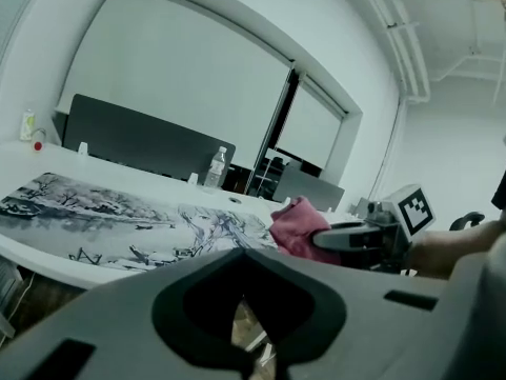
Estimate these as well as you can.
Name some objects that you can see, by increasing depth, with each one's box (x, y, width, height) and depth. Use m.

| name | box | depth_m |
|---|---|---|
| dark gray desk divider | [63, 95, 173, 89] | 0.572 |
| clear plastic bottle | [204, 146, 23, 42] | 0.723 |
| dark gray desk divider | [272, 166, 72, 46] | 1.043 |
| white roller blind | [277, 82, 65, 86] | 1.337 |

